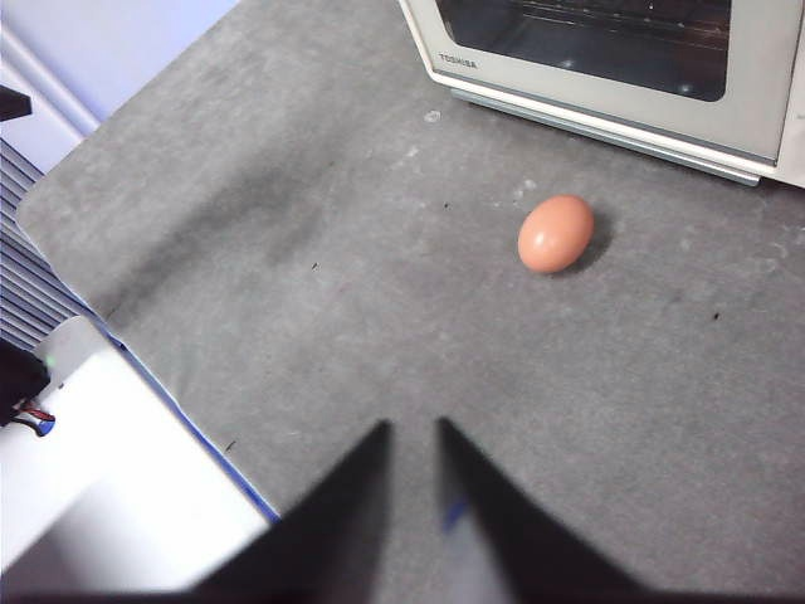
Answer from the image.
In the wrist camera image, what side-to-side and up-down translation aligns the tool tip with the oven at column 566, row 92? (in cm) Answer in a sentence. The gripper is lined up with the oven at column 566, row 92 once it moves 11.0 centimetres right and 6.3 centimetres up.
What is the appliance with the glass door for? heating or cooking food
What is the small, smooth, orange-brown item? Egg
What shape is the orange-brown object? It is a smooth oval, slightly narrower at one end.
